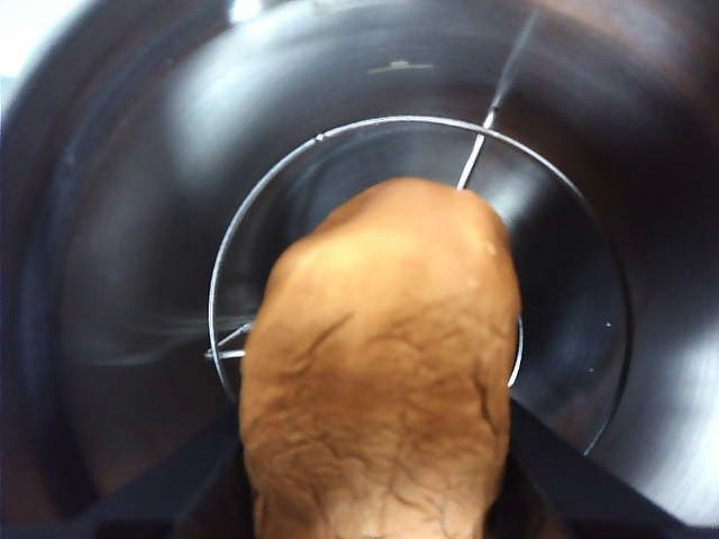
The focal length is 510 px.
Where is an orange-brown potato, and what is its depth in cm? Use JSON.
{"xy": [382, 372], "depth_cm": 7.6}
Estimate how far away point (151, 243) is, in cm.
14.8
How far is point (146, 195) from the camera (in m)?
0.14
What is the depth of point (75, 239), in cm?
11.3
